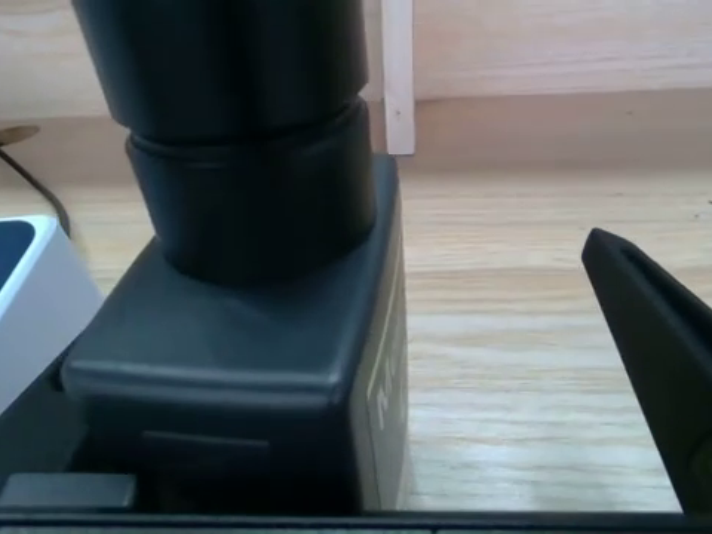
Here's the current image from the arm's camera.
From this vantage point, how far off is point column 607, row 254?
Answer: 10.9 cm
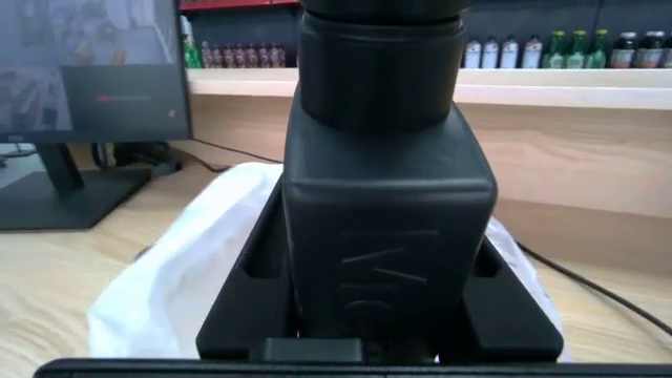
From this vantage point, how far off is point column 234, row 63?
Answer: 184.7 cm
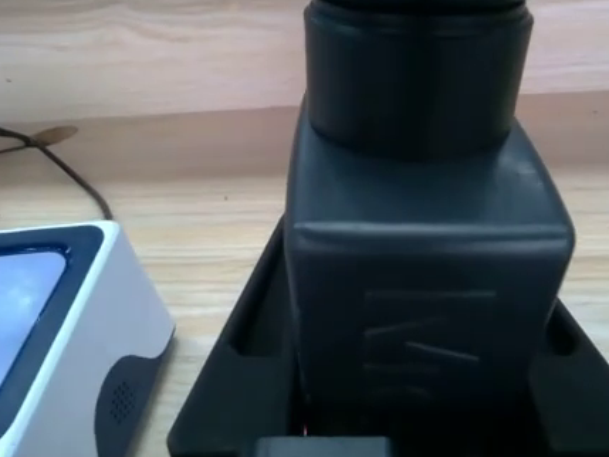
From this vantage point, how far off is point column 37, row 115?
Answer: 52.2 cm
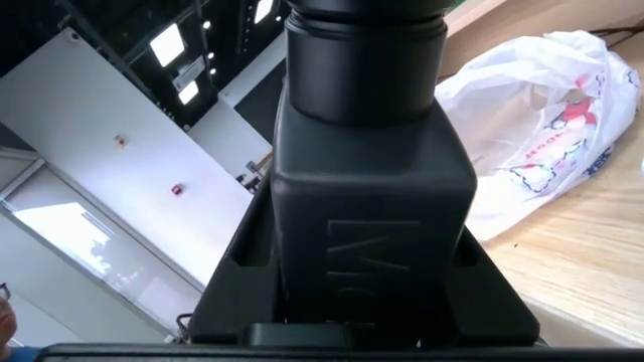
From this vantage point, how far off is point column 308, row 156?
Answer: 6.0 cm
